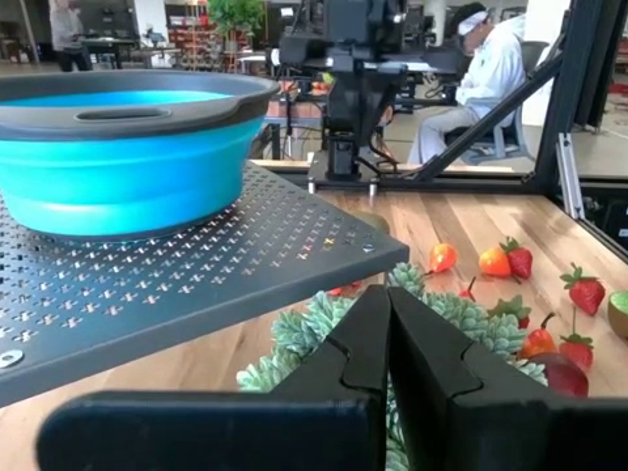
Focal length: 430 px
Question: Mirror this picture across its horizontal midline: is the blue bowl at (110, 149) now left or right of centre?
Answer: left

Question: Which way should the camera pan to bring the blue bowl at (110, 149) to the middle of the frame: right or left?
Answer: left

